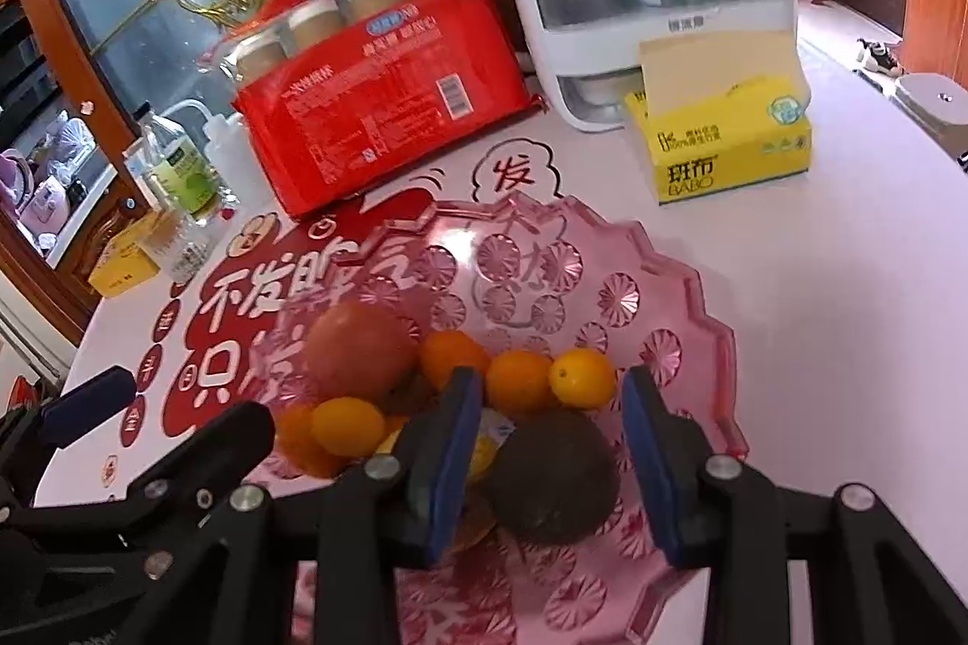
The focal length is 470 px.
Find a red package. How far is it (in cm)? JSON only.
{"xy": [411, 80], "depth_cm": 40.7}
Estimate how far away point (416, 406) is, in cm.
24.6
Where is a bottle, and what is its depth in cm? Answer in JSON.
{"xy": [174, 165], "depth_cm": 46.6}
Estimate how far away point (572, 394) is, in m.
0.217
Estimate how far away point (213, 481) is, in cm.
8.4
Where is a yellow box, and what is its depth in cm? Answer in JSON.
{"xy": [748, 134], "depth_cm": 30.8}
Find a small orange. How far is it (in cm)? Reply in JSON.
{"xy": [444, 350], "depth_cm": 24.9}
